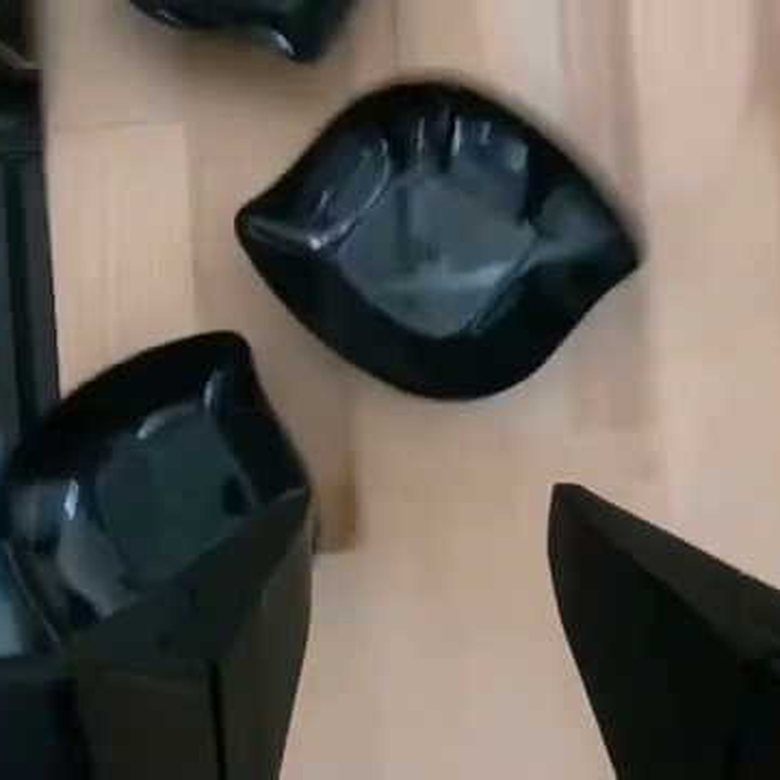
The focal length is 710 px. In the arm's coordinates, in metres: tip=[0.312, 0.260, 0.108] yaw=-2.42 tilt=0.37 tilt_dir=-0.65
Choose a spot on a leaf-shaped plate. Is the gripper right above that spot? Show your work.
Leaf-shaped plate: at (434, 239)
Spot straight below the gripper: (420, 457)
Offset right in the picture ≈ 0.003 m
Offset up in the picture ≈ 0.061 m
Picture right, in the arm's axes = (cos(yaw), sin(yaw)) = (cos(-2.42), sin(-2.42)) = (-0.751, -0.661)
Picture up, in the arm's axes = (-sin(yaw), cos(yaw)) = (0.661, -0.751)
Move = offset right × picture right + offset up × picture up = 0.003 × (-0.751, -0.661) + 0.061 × (0.661, -0.751) = (0.038, -0.048) m
Target = tip + move = (0.312, 0.260) + (0.038, -0.048) = (0.350, 0.212) m
Distance to move = √(0.038² + (-0.048)²) = 0.061 m
Lined up (within 0.02 m)? 0.061 ≥ 0.02, so no
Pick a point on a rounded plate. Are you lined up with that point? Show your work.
Rounded plate: at (150, 488)
Spot straight below the gripper: (420, 457)
Offset right in the picture ≈ -0.075 m
Offset up in the picture ≈ -0.007 m
Picture right, in the arm's axes = (cos(yaw), sin(yaw)) = (cos(-2.42), sin(-2.42)) = (-0.751, -0.661)
Picture up, in the arm's axes = (-sin(yaw), cos(yaw)) = (0.661, -0.751)
Move = offset right × picture right + offset up × picture up = -0.075 × (-0.751, -0.661) + (-0.007) × (0.661, -0.751) = (0.052, 0.055) m
Target = tip + move = (0.312, 0.260) + (0.052, 0.055) = (0.364, 0.315) m
Distance to move = √(0.052² + 0.055²) = 0.076 m
Lined up (within 0.02 m)? 0.076 ≥ 0.02, so no
